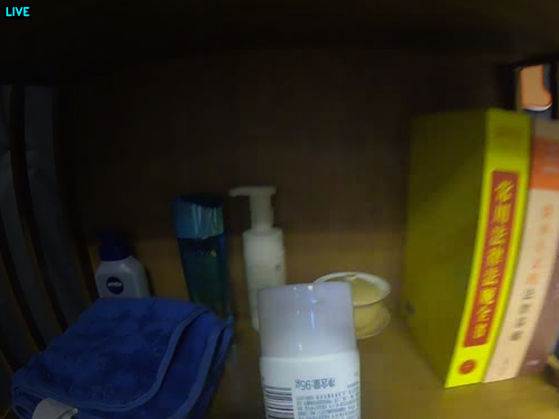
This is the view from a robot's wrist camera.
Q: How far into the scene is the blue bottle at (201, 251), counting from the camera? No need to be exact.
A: 41 cm
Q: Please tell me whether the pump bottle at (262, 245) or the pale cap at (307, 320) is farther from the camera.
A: The pump bottle
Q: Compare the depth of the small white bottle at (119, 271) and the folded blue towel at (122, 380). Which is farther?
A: The small white bottle
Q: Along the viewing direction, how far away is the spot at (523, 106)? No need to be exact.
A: 36 cm
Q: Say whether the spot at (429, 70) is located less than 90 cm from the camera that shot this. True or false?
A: True
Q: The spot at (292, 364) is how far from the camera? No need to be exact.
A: 10 cm
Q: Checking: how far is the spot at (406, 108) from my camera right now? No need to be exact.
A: 42 cm
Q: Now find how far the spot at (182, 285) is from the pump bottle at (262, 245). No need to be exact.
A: 14 cm
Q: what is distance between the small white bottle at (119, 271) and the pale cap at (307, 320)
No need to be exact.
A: 39 cm
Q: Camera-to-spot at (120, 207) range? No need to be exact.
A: 45 cm
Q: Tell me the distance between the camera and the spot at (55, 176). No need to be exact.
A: 40 cm
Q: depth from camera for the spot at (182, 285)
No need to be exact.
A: 48 cm
